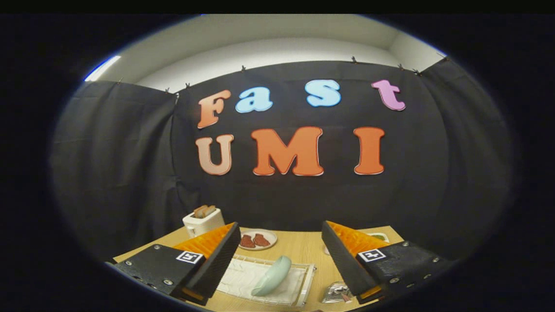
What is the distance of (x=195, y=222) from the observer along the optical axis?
56.7 cm

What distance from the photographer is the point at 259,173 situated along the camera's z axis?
30.24 inches

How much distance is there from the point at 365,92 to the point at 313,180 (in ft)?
1.838

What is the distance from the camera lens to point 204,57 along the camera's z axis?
0.950 m

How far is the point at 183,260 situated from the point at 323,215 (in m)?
0.725

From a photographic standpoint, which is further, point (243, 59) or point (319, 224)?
point (243, 59)

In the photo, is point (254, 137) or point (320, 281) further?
point (254, 137)

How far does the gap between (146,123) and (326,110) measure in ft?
3.531

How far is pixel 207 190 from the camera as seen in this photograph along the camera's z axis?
859 mm

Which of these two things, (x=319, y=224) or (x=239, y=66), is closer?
(x=319, y=224)

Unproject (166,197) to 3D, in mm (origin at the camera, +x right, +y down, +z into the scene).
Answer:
(-744, 296, 847)

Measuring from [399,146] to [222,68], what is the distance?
3.838 ft

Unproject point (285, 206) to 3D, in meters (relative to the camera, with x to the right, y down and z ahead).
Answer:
(0.036, 0.275, 0.726)

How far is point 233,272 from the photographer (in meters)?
0.399

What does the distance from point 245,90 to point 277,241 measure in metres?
0.881

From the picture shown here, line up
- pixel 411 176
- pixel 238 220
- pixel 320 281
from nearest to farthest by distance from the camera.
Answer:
pixel 320 281 < pixel 411 176 < pixel 238 220

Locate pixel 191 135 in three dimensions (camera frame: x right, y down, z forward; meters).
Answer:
(-0.526, -0.158, 0.884)

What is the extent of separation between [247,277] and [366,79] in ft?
3.624

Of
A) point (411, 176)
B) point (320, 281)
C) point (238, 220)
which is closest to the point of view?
point (320, 281)

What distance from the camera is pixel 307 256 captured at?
1.686ft

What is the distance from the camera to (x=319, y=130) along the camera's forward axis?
27.34 inches

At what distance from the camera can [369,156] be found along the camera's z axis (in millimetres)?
638

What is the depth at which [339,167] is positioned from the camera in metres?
0.673
